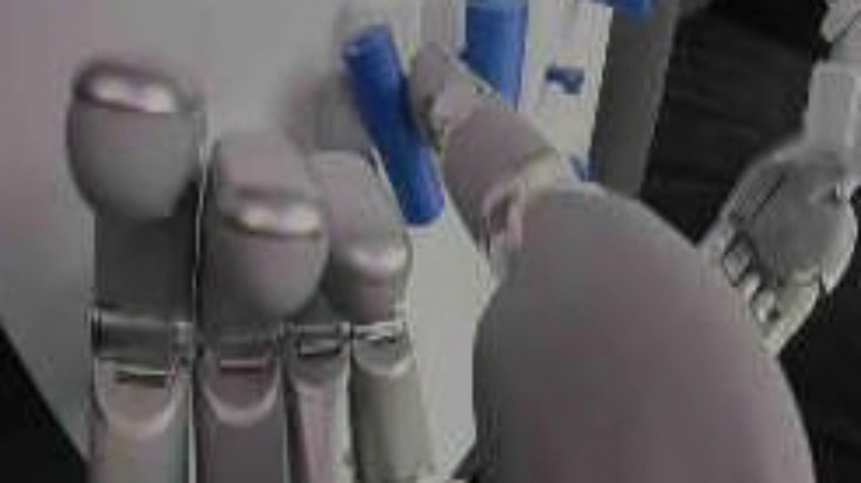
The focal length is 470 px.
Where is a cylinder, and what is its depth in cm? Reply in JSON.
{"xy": [495, 36], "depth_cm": 15.7}
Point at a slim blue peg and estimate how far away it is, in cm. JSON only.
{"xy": [390, 124], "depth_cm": 14.0}
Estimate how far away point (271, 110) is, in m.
0.13
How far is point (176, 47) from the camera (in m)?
0.10
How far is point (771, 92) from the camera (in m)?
1.78
